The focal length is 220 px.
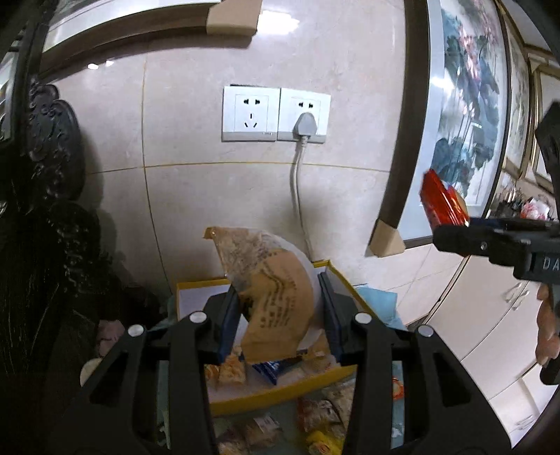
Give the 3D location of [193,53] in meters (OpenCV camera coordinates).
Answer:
(-0.126, -0.247, 0.222)

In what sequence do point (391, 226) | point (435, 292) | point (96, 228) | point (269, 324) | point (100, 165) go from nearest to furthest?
1. point (269, 324)
2. point (96, 228)
3. point (100, 165)
4. point (391, 226)
5. point (435, 292)

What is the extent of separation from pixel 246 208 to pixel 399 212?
1.043 feet

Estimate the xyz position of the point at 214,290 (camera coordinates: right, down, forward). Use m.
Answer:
(-0.123, 0.128, 0.380)

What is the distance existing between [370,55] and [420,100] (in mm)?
129

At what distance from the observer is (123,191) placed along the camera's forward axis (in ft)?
0.96

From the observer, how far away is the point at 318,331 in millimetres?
94

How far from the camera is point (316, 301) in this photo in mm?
92

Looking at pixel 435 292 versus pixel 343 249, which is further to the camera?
pixel 435 292

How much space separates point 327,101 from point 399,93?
7.03 inches

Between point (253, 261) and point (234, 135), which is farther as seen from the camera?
point (234, 135)

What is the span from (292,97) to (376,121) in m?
0.17

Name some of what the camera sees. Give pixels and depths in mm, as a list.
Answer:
- grey plug (306, 124): 302 mm
- brown snack bag (269, 290): 89 mm

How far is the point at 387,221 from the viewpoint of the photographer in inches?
17.19

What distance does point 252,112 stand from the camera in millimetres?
289

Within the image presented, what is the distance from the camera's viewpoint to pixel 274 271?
94mm

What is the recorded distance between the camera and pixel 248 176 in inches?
13.51

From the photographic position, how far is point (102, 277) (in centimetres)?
26.7
